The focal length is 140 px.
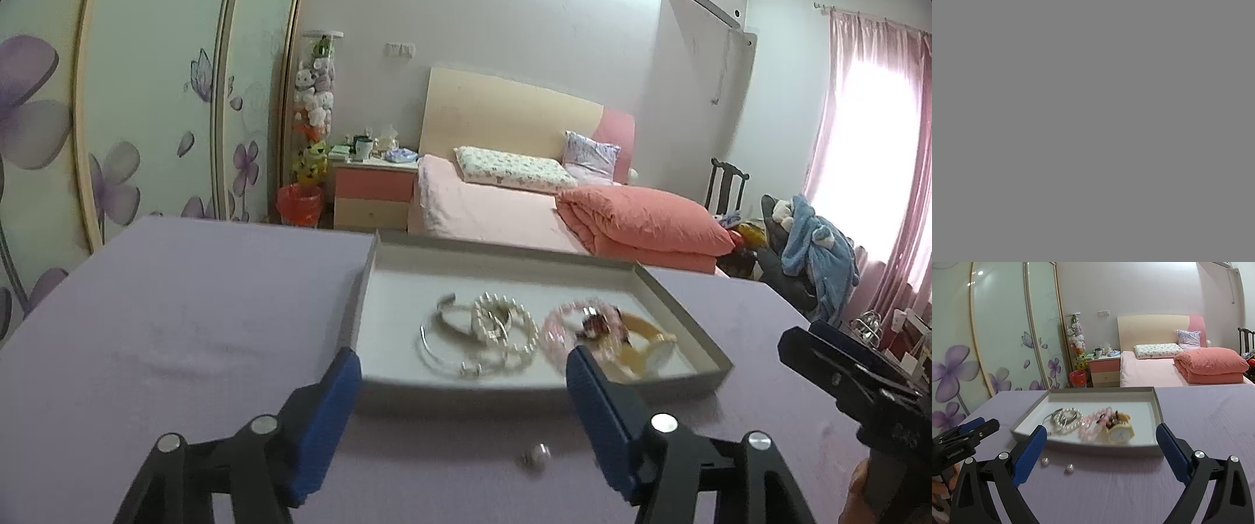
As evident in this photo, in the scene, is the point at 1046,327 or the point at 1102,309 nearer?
the point at 1046,327

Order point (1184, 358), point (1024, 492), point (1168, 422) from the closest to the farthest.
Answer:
1. point (1024, 492)
2. point (1168, 422)
3. point (1184, 358)

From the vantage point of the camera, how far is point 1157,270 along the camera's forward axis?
55.43 inches

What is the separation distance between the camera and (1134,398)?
376 mm

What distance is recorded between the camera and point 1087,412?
0.36 m

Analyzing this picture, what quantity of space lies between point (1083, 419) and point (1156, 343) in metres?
2.05

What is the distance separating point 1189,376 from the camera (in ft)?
3.27

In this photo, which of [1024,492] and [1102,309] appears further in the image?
[1102,309]

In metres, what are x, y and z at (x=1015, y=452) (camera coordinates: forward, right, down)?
(0.075, -0.051, 0.039)

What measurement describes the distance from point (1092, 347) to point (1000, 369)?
1.56 metres

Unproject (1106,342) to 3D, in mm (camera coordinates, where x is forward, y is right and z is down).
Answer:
(2158, 198, -803)

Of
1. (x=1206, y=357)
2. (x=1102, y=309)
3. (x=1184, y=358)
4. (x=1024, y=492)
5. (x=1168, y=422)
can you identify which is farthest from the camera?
(x=1102, y=309)

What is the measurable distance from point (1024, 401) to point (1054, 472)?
348mm

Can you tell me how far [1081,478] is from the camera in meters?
0.20

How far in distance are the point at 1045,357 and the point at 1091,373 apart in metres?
0.74

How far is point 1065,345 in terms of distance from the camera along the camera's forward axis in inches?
88.42

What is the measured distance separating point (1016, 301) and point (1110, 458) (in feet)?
5.22

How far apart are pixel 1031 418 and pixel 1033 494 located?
224mm

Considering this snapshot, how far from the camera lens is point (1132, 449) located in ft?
0.67

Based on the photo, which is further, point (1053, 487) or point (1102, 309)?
point (1102, 309)

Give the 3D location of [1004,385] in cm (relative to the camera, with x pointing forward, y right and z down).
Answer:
(105.4, -77.8, -5.1)

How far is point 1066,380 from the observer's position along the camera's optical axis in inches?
90.70

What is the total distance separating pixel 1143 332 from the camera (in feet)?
6.26
